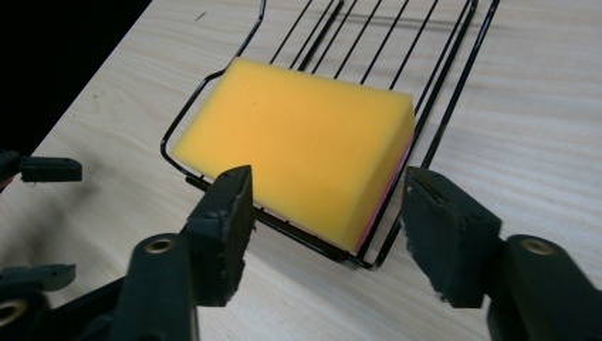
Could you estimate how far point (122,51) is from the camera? 36.9 centimeters
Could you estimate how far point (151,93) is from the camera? 31.4 centimeters
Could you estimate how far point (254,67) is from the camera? 17.1 centimeters
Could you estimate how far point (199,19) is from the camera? 33.5 centimeters
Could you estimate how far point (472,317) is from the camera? 14.5 centimeters
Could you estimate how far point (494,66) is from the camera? 19.1 centimeters
